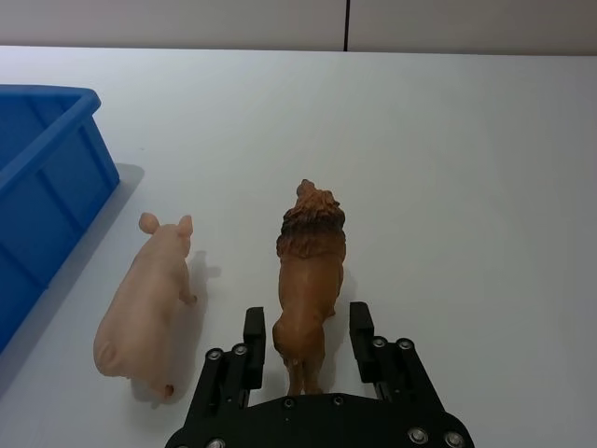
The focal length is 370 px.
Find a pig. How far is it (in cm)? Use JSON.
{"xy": [150, 300], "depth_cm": 17.0}
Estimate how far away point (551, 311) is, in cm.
20.4
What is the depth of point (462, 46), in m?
0.420
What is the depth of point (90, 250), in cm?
24.8
